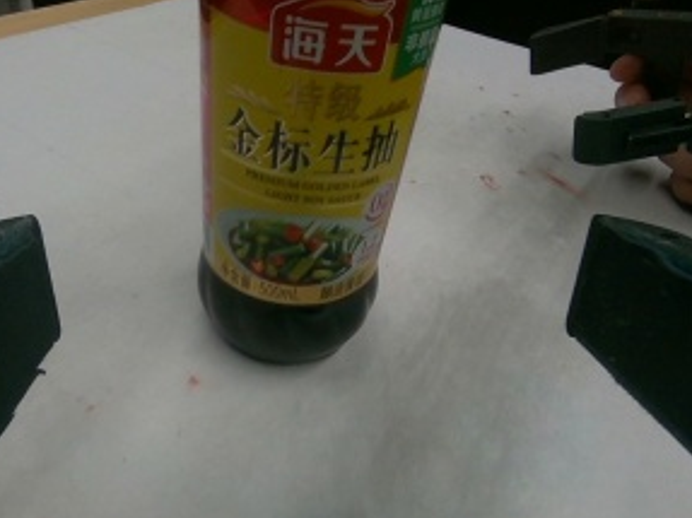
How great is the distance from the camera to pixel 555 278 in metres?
0.252

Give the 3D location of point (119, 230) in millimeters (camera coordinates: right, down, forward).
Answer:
(-101, -13, 223)

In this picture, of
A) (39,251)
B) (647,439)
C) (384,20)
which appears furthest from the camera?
(647,439)

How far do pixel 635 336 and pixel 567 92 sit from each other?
1.339 ft

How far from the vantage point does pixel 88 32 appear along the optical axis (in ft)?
1.271

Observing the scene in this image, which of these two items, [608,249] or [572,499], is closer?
[608,249]

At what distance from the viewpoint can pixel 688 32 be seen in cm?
27.9

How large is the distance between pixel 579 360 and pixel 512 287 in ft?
0.137

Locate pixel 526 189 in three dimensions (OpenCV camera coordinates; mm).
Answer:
(101, -40, 311)

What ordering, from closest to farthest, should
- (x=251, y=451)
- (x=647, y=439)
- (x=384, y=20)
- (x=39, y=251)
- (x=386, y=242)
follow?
(x=39, y=251), (x=384, y=20), (x=251, y=451), (x=647, y=439), (x=386, y=242)

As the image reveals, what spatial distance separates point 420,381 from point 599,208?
176mm

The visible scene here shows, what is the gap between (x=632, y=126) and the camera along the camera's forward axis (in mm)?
231

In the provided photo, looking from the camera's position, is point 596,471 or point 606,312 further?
point 596,471

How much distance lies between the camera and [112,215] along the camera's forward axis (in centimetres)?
23.0

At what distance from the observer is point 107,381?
0.166 metres

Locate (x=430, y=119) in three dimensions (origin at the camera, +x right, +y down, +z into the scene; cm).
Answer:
(5.6, -9.4, 36.2)

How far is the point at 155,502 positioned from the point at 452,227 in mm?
187

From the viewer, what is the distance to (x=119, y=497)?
0.139 meters

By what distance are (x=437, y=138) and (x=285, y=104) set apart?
0.236 meters

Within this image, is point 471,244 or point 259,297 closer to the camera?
point 259,297

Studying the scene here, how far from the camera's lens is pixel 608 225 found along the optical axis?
0.083 m

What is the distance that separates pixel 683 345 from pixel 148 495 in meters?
0.134

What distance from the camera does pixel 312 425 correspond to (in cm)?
16.9
